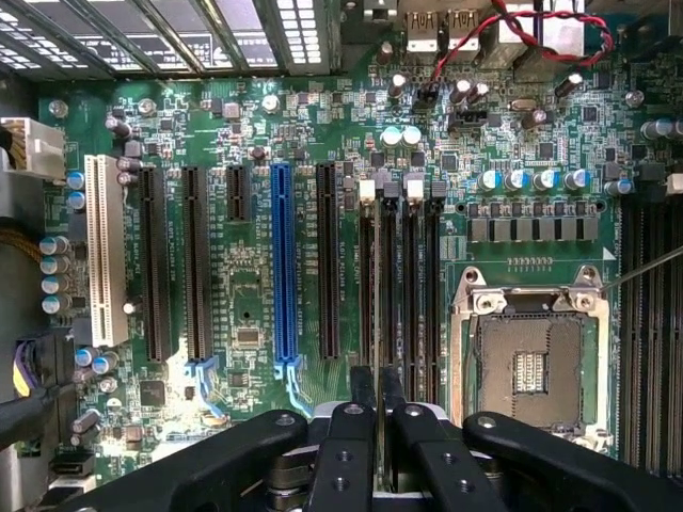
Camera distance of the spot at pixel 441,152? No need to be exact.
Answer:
20 cm.
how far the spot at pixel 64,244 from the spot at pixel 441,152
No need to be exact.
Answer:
18 cm.
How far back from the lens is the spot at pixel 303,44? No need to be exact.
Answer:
16 cm.
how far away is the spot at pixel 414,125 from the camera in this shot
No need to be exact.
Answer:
19 cm.
